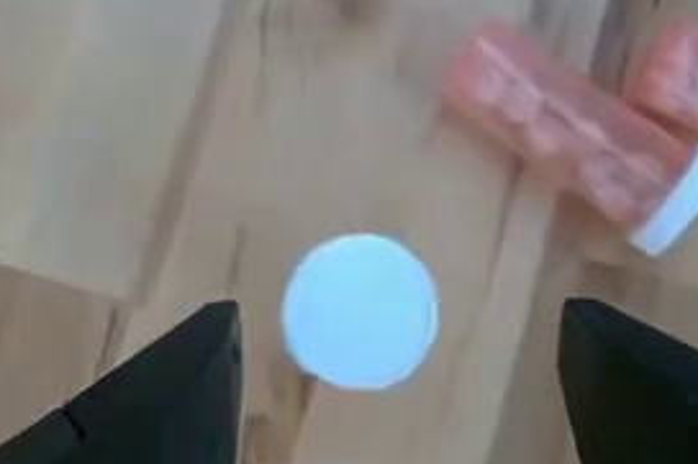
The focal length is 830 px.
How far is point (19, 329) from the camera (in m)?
0.205
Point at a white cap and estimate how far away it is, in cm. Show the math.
Position in the image: (360, 296)
Edges: (283, 312), (437, 312)
Apparent span = 437 - 283 = 154 px
Physical span ≈ 2.6 cm
Distance from the camera = focal length * physical span / apparent span = 830 * 2.6 / 154 = 14.0 cm
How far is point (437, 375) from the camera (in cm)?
19.7
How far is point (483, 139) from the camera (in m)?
0.206
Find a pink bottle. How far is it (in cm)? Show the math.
Position in the image: (645, 175)
Edges: (464, 49), (696, 214)
Apparent span = sqrt((696 - 464)^2 + (214 - 49)^2) = 285 px
Physical span ≈ 6.7 cm
Distance from the camera = focal length * physical span / apparent span = 830 * 6.7 / 285 = 19.5 cm
